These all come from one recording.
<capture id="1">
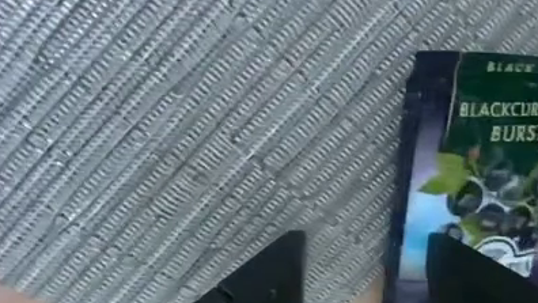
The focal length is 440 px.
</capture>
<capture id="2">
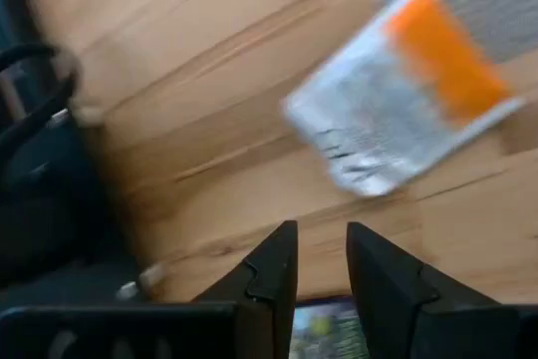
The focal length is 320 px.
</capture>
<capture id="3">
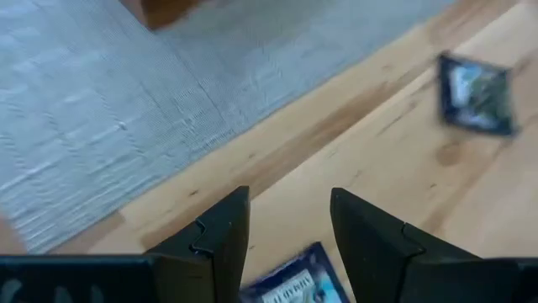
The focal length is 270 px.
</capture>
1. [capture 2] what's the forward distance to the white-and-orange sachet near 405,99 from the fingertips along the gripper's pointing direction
around 5 centimetres
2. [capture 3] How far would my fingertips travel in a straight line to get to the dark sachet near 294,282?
around 8 centimetres
